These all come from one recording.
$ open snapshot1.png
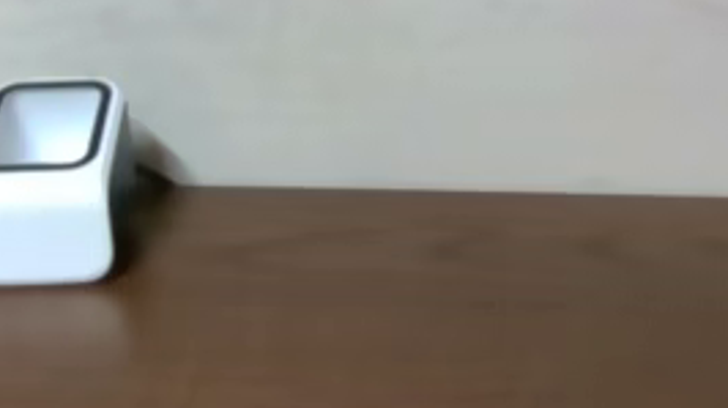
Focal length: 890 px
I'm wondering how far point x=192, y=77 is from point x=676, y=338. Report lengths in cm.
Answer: 35.6 centimeters
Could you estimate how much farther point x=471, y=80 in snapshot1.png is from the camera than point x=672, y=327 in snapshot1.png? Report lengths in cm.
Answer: 13.9 centimeters
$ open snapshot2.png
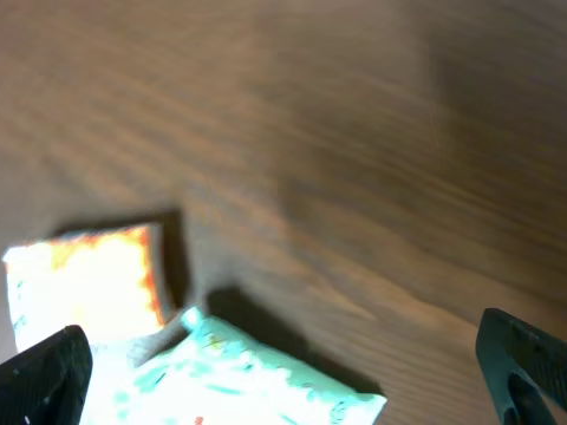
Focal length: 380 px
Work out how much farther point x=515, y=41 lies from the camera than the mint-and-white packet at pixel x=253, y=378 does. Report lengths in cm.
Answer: 4.3 centimeters
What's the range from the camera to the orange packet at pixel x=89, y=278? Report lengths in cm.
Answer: 18.0 centimeters
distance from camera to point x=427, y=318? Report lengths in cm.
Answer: 21.6 centimeters
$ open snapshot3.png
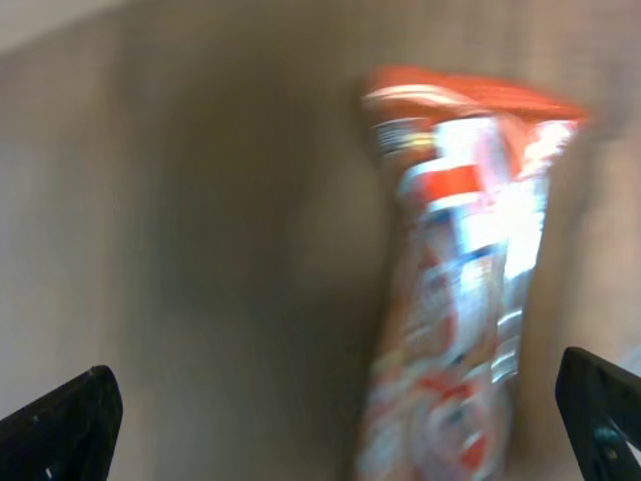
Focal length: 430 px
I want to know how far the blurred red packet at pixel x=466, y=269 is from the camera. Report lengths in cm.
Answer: 13.0 centimeters
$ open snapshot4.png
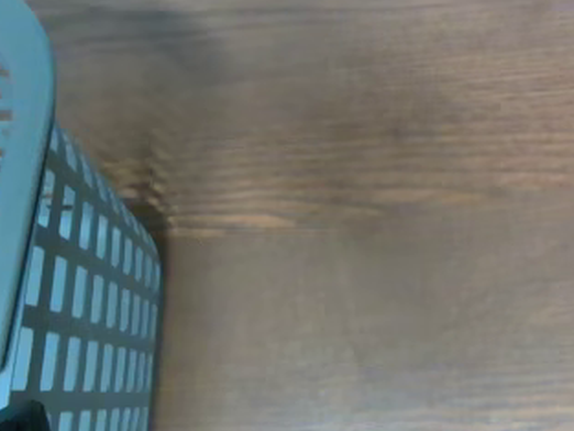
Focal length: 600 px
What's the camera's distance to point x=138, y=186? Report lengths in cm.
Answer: 53.9 centimeters
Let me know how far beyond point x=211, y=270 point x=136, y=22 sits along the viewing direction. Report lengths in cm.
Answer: 8.6 centimeters
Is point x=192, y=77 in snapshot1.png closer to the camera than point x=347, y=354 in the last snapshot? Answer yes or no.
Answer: No
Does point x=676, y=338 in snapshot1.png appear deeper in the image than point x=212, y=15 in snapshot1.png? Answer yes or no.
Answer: No
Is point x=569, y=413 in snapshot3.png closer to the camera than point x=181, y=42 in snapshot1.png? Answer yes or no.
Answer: Yes
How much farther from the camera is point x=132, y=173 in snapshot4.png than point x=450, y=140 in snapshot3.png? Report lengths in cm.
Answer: 41.0 centimeters
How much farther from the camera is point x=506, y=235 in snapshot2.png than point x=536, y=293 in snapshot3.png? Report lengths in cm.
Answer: 9.5 centimeters
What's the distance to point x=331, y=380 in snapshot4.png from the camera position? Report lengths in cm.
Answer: 46.4 centimeters
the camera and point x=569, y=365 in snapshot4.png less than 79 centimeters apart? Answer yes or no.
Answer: Yes
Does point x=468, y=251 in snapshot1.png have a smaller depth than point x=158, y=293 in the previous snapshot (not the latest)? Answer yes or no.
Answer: No
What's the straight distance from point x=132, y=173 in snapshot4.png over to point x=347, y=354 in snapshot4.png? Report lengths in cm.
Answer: 24.8 centimeters
